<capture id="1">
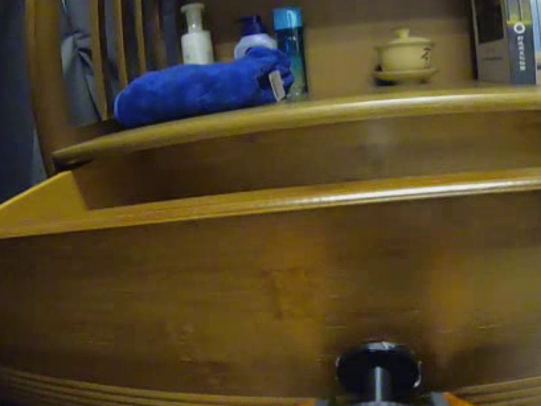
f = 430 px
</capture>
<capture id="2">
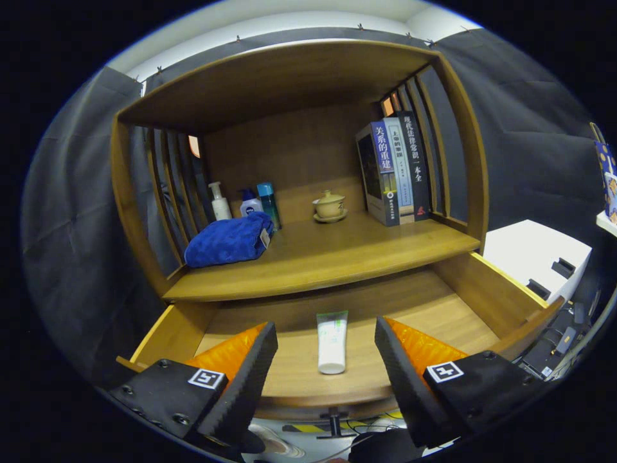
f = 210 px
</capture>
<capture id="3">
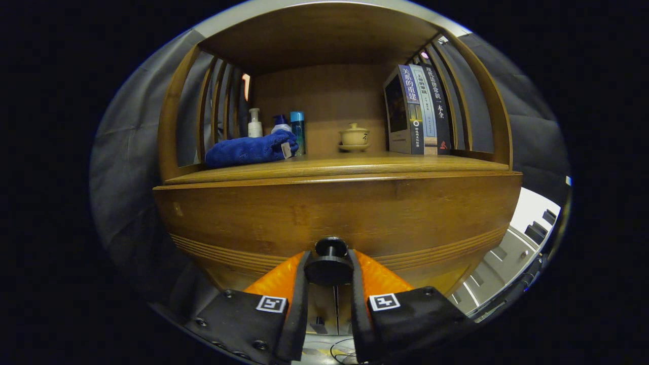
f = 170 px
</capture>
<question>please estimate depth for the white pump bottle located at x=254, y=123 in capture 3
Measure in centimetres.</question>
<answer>42.8 centimeters.</answer>
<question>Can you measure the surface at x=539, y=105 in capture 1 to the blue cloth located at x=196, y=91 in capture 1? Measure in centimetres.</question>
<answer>31.3 centimeters.</answer>
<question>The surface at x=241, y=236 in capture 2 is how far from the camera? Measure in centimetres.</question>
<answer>38.2 centimeters.</answer>
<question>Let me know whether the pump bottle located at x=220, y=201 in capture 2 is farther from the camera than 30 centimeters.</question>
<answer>Yes.</answer>
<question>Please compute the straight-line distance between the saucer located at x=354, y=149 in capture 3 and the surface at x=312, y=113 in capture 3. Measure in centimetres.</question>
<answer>20.3 centimeters.</answer>
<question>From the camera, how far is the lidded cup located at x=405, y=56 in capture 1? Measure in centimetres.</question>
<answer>50.3 centimeters.</answer>
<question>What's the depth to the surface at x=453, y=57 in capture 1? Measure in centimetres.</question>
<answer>57.0 centimeters.</answer>
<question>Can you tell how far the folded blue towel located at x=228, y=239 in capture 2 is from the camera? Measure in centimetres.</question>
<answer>37.8 centimeters.</answer>
